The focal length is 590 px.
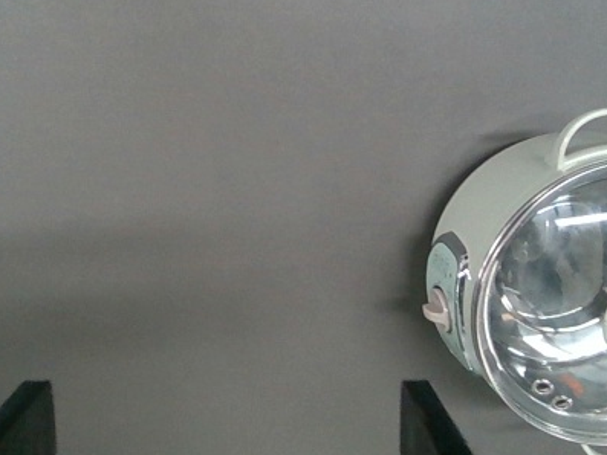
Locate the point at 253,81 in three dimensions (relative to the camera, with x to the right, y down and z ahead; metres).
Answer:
(-0.047, -0.135, 0.540)

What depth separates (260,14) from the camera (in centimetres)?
52.3

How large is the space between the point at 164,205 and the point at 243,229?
0.265 feet

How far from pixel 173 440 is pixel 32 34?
439mm

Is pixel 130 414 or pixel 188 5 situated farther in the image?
pixel 130 414

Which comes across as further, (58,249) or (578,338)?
(58,249)

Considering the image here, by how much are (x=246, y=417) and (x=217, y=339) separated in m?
0.10

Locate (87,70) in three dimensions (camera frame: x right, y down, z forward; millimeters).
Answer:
(-199, -145, 524)

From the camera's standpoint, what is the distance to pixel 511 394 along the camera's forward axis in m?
0.49

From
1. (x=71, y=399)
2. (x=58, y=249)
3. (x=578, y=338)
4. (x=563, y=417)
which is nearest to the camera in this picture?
(x=563, y=417)

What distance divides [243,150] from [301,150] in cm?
5.5

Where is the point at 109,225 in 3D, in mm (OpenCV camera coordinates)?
(-191, -2, 567)

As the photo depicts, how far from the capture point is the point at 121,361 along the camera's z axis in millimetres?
609

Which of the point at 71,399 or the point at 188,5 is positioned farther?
the point at 71,399

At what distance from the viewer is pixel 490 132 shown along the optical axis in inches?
22.51

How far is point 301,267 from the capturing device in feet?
1.95

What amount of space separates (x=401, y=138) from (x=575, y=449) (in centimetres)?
40.2

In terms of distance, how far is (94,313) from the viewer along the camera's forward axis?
0.59m

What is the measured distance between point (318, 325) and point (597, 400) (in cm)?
25.1

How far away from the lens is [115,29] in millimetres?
516

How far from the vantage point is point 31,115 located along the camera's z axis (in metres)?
0.53

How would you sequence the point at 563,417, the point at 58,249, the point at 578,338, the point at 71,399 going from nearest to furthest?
the point at 563,417, the point at 578,338, the point at 58,249, the point at 71,399

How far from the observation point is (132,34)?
0.52 m
